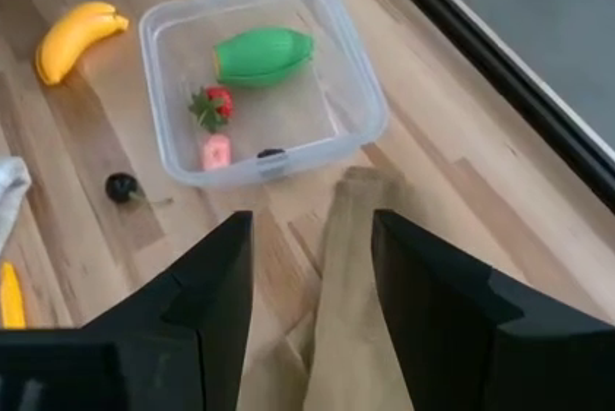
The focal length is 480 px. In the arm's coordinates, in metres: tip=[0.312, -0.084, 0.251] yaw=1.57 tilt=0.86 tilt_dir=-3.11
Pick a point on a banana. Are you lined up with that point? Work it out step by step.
Banana: pixel (91, 22)
Spot straight below the gripper: (302, 350)
Offset right in the picture ≈ -0.193 m
Offset up in the picture ≈ 0.281 m
Picture right, in the arm's axes = (cos(yaw), sin(yaw)) = (cos(1.57), sin(1.57)) = (0.001, 1.000)
Picture up, in the arm's axes = (-sin(yaw), cos(yaw)) = (-1.000, 0.001)
Move = offset right × picture right + offset up × picture up = -0.193 × (0.001, 1.000) + 0.281 × (-1.000, 0.001) = (-0.281, -0.193) m
Target = tip + move = (0.312, -0.084) + (-0.281, -0.193) = (0.031, -0.277) m
Distance to move = √((-0.281)² + (-0.193)²) = 0.341 m
Lined up (within 0.02 m)? 0.341 ≥ 0.02, so no
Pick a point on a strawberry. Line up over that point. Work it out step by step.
Strawberry: pixel (211, 106)
Spot straight below the gripper: (302, 350)
Offset right in the picture ≈ -0.072 m
Offset up in the picture ≈ 0.185 m
Picture right, in the arm's axes = (cos(yaw), sin(yaw)) = (cos(1.57), sin(1.57)) = (0.001, 1.000)
Picture up, in the arm's axes = (-sin(yaw), cos(yaw)) = (-1.000, 0.001)
Move = offset right × picture right + offset up × picture up = -0.072 × (0.001, 1.000) + 0.185 × (-1.000, 0.001) = (-0.185, -0.072) m
Target = tip + move = (0.312, -0.084) + (-0.185, -0.072) = (0.127, -0.156) m
Distance to move = √((-0.185)² + (-0.072)²) = 0.199 m
Lined up to begin with (within 0.02 m)? 0.199 ≥ 0.02, so no
